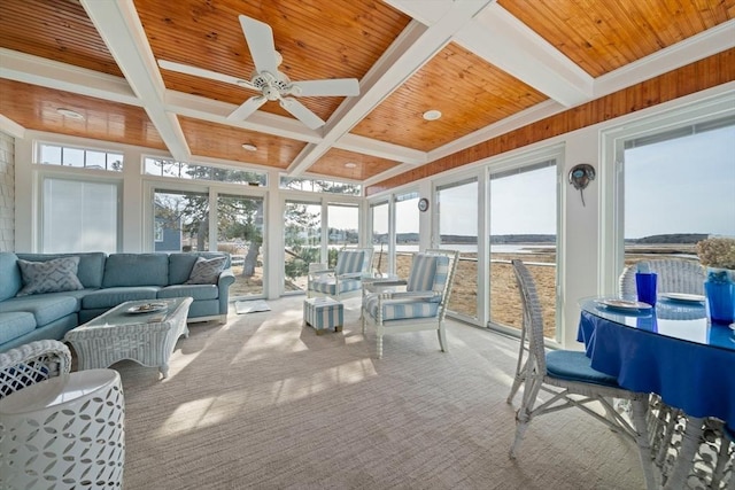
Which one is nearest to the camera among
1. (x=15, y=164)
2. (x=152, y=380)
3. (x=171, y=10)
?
(x=171, y=10)

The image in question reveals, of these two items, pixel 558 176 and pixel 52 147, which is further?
pixel 52 147

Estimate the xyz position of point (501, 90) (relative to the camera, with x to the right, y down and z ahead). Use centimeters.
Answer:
(128, -148, 260)

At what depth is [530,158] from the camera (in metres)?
3.09

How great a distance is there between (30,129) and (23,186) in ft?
2.58

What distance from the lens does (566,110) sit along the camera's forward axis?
2662 millimetres

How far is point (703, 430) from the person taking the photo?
3.60ft

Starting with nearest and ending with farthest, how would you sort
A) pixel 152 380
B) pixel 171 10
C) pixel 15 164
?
pixel 171 10 < pixel 152 380 < pixel 15 164

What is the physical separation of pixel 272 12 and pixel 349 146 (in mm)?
2044

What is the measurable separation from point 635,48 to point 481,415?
286 centimetres

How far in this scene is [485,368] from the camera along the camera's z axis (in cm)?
236

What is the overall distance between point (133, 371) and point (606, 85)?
4.70m

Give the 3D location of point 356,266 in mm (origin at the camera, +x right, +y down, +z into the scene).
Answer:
(-188, 376, 4684)

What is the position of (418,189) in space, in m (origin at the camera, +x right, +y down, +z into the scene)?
(0.89, -0.96, 4.75)

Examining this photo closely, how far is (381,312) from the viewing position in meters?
2.59

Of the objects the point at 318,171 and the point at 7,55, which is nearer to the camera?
the point at 7,55

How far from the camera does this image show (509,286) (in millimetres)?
3430

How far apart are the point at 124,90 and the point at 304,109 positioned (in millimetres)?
1666

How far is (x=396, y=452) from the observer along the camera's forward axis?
142cm

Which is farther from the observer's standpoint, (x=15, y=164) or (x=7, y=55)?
(x=15, y=164)

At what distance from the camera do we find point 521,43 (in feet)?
6.20

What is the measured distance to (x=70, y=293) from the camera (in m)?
3.05

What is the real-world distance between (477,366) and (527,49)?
252 cm
